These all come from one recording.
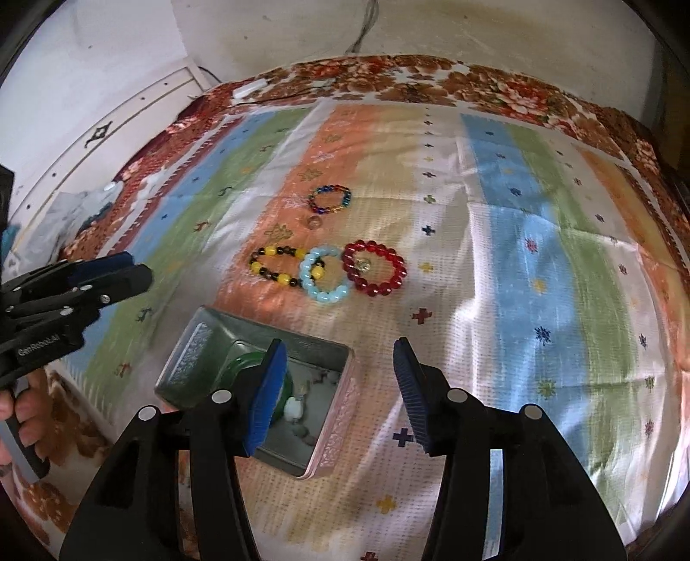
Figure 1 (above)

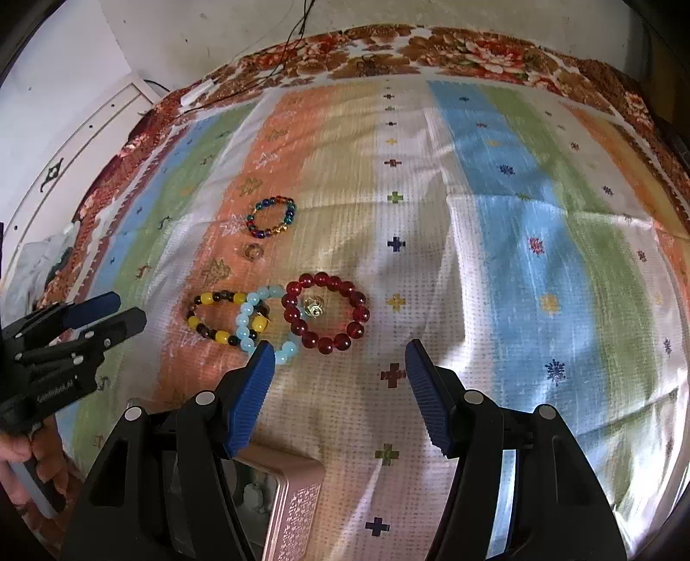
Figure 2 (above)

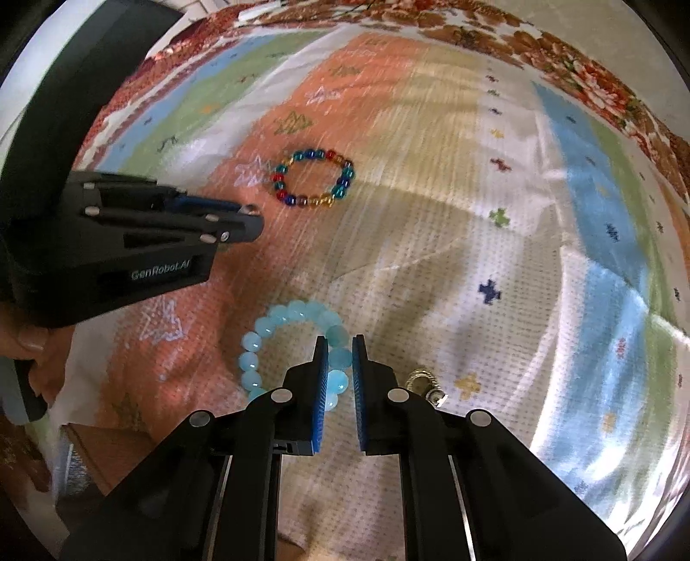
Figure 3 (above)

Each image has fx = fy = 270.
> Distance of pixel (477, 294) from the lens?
In camera coordinates, pixel (477, 294) has a depth of 14.4 centimeters.
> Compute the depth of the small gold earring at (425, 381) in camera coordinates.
Along the camera's viewing axis, the small gold earring at (425, 381) is 12.9 centimeters out.
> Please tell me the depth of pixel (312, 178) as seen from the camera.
From the lens, pixel (312, 178) is about 18.7 centimeters away.
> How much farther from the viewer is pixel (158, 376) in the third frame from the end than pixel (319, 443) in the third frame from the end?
Relative to pixel (319, 443) in the third frame from the end, pixel (158, 376) in the third frame from the end is further back by 10.1 centimeters.
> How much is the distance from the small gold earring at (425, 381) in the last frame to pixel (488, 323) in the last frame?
The distance of the small gold earring at (425, 381) in the last frame from pixel (488, 323) in the last frame is about 5.1 centimeters.
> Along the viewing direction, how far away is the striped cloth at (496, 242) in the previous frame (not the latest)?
The depth of the striped cloth at (496, 242) in the previous frame (not the latest) is 21.3 centimeters.
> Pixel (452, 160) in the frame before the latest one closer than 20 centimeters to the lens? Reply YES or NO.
NO
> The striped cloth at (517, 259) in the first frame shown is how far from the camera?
Measured from the camera, the striped cloth at (517, 259) in the first frame shown is 26.5 centimeters away.
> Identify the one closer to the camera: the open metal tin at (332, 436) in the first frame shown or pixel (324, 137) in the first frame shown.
Comparing the open metal tin at (332, 436) in the first frame shown and pixel (324, 137) in the first frame shown, the smaller distance from the camera belongs to the open metal tin at (332, 436) in the first frame shown.
